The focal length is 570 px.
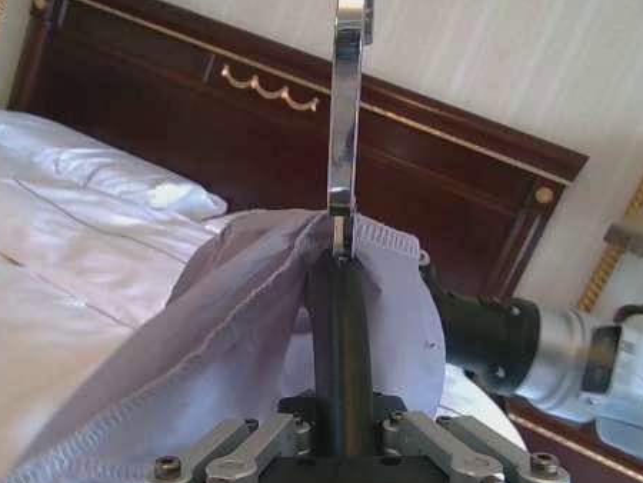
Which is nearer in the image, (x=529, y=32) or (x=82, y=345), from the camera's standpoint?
(x=82, y=345)

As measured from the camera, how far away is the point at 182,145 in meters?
1.97

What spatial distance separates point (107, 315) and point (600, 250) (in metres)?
1.43

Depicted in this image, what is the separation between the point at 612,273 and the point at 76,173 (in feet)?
5.14

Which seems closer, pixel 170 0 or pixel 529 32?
pixel 529 32

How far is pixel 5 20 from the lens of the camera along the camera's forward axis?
2.17 m

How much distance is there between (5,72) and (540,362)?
2.40 metres

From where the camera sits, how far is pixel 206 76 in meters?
1.92

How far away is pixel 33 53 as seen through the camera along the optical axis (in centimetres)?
207.0

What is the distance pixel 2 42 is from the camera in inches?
85.95

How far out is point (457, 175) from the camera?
67.90 inches

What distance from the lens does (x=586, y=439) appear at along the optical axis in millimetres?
1247

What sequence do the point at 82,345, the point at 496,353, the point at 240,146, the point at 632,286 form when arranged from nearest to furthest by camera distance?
the point at 496,353
the point at 82,345
the point at 632,286
the point at 240,146

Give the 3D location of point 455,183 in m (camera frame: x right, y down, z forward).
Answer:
(0.404, -0.173, 1.729)

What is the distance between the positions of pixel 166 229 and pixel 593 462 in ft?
3.44

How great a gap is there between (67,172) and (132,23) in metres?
0.67

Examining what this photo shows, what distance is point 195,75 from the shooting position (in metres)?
1.93

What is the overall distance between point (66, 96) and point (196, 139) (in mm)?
550

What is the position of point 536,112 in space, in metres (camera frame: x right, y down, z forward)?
(0.641, -0.384, 1.720)

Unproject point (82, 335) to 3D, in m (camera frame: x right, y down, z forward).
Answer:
(-0.321, 0.125, 0.737)

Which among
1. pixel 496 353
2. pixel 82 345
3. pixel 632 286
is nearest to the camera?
pixel 496 353

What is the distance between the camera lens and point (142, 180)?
1.65 metres

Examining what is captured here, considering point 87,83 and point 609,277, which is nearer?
point 609,277
